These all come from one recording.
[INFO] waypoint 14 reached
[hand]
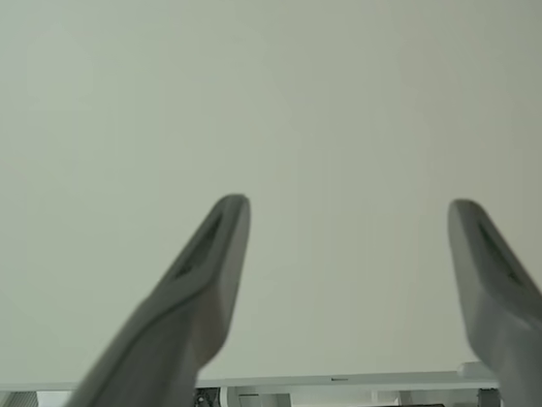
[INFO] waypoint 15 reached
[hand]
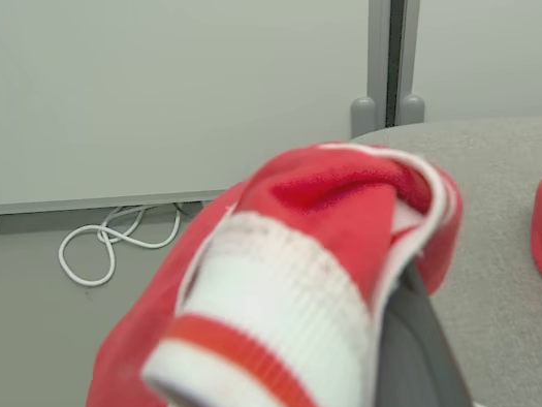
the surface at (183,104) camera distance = 79.2 cm
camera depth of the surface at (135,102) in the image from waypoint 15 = 79.3 cm
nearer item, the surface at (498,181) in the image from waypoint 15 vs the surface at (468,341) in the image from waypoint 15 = the surface at (468,341) in the image from waypoint 15
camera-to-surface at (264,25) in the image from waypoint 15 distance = 70.9 cm
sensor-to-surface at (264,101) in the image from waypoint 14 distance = 75.4 cm
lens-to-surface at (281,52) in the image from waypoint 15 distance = 73.3 cm
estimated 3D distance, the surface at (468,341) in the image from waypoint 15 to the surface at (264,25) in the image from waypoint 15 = 56.0 cm
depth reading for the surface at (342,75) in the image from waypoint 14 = 72.1 cm
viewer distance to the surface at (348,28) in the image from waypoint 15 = 70.7 cm
